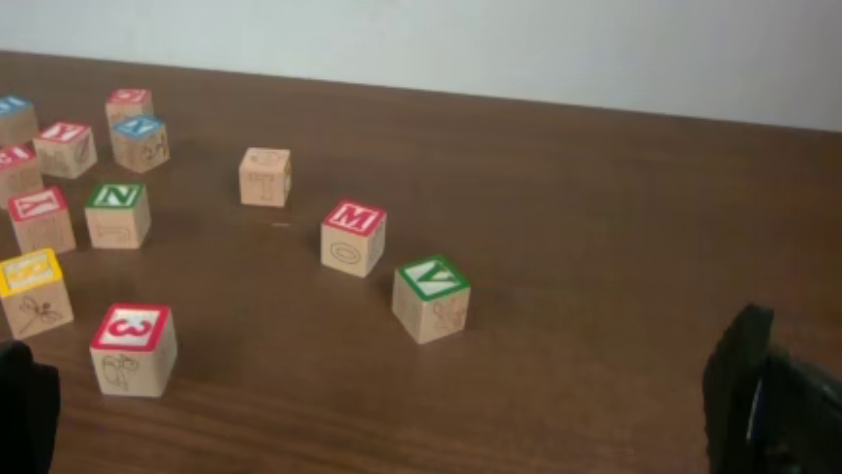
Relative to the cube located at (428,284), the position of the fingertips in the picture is lower.
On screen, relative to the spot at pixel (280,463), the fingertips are higher.
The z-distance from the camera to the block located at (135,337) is 291 mm.
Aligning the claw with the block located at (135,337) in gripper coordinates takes 100 mm left and 129 mm down.
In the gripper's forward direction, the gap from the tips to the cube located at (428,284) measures 199 mm.
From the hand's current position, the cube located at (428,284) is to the right.
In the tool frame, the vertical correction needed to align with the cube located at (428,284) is 129 mm down.
